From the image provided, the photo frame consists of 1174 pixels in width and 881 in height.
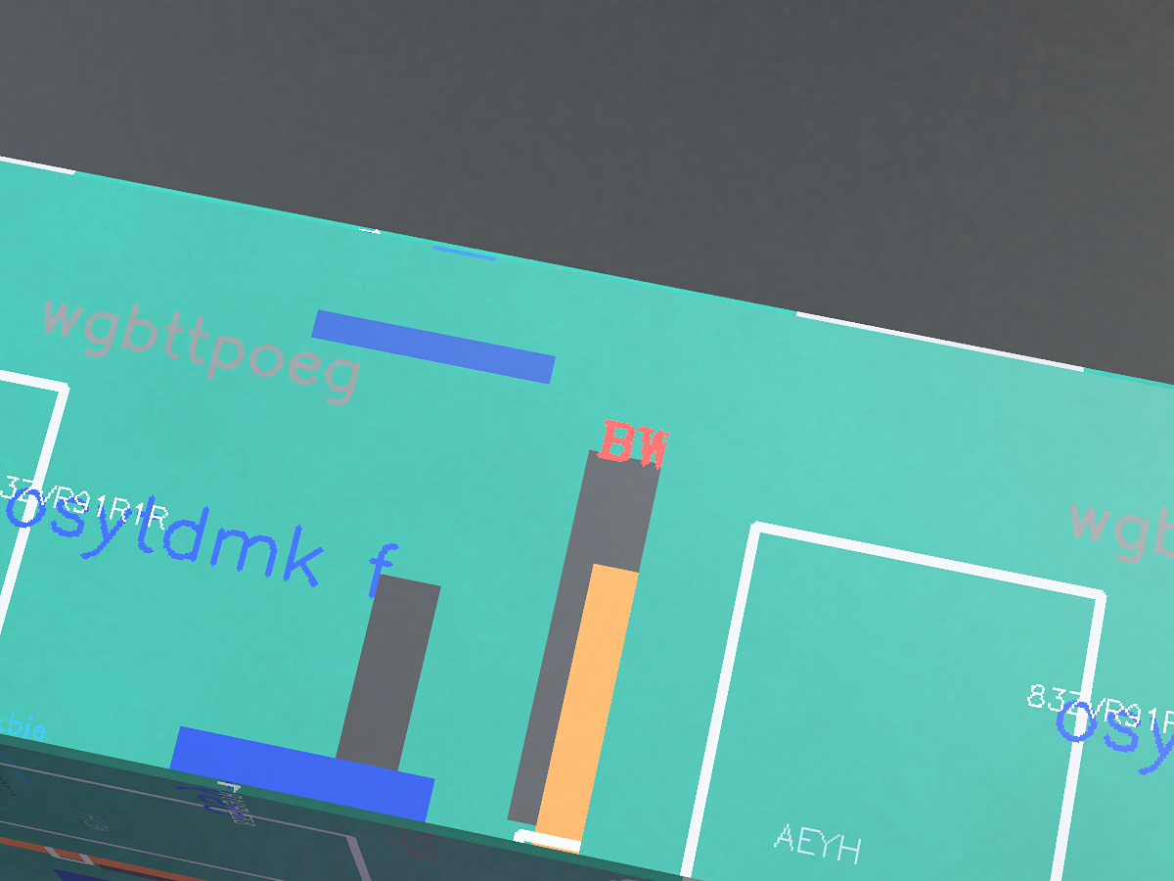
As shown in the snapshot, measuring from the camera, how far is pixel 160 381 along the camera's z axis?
0.293 m

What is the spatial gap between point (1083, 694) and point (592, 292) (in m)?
0.061

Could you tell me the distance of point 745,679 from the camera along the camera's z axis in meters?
0.283

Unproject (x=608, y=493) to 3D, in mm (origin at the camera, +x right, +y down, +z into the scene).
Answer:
(2, 5, 289)

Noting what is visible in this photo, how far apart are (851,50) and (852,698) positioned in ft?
1.171

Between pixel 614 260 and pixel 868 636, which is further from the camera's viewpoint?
pixel 614 260

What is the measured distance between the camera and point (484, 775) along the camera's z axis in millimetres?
280

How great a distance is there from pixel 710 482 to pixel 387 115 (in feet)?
1.115

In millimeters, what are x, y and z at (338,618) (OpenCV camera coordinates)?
(-24, 17, 285)

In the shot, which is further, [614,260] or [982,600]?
[614,260]

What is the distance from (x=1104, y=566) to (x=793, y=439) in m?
0.032

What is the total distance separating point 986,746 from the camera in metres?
0.281

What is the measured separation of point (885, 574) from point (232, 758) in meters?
0.064

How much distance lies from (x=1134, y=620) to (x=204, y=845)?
0.321 ft

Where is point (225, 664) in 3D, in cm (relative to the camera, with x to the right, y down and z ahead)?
(-3.4, 2.1, 28.3)

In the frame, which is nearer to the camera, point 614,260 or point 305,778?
point 305,778

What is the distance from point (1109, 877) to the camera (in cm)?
27.6

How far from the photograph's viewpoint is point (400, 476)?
0.289m

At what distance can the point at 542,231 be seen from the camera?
1.997 feet

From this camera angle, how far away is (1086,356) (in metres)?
0.600

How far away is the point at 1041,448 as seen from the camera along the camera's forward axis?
290 mm
